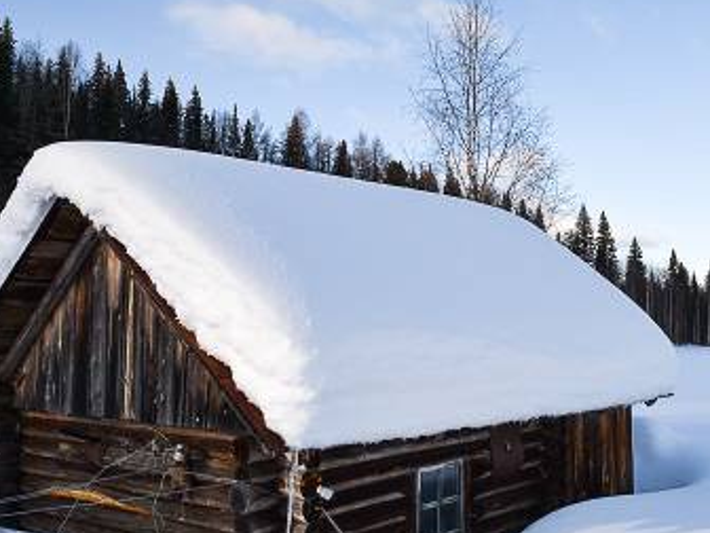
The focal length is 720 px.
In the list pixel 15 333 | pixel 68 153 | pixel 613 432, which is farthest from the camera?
pixel 613 432

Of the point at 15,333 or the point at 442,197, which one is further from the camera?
the point at 442,197

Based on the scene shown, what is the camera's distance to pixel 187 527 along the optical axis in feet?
26.9

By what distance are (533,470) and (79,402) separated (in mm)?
6490

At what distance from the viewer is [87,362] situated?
8.96 meters

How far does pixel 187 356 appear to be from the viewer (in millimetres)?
7899

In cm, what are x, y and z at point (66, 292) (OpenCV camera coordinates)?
(-353, 34, 929)

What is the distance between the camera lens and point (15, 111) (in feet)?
161

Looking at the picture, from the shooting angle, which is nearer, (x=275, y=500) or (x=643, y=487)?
(x=275, y=500)

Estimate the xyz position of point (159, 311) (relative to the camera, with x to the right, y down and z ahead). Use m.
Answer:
(-2.11, 0.51, 8.11)

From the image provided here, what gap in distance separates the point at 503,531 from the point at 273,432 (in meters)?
5.05

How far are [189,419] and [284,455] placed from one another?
119cm

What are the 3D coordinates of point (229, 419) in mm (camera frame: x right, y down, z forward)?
(-1269, 1573, 7472)

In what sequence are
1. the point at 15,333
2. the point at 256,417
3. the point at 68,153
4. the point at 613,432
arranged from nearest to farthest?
the point at 256,417 → the point at 68,153 → the point at 15,333 → the point at 613,432

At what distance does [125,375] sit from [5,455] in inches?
111

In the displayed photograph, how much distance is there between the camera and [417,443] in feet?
28.9

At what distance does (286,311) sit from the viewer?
23.5 ft

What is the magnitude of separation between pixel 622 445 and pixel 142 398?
810cm

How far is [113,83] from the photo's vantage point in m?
60.3

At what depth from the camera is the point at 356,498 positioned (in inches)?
318

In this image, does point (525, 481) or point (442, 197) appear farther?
point (442, 197)

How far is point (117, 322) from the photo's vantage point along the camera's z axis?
8.63 meters

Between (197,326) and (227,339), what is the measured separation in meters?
0.38
